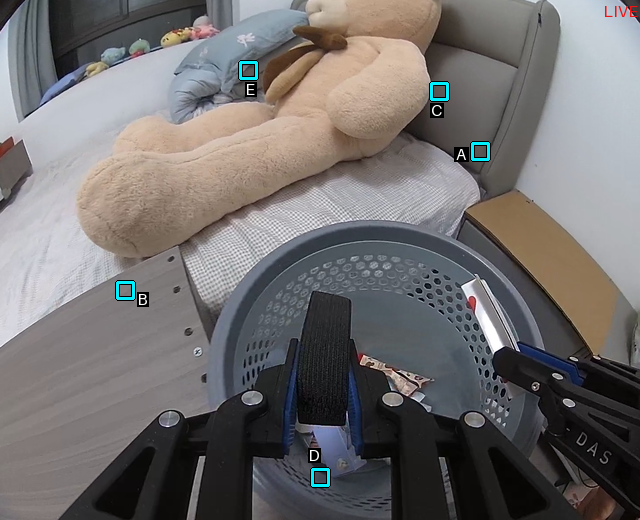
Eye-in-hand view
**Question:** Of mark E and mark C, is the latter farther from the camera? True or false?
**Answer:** false

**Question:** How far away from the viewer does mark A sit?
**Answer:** Looks like 63.2 cm.

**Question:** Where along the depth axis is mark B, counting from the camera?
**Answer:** About 23.0 cm from the camera.

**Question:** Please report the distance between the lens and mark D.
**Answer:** It's 22.3 cm away.

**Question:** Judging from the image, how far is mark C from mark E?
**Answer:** Approximately 64.5 cm.

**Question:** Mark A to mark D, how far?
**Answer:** I get 82.7 cm.

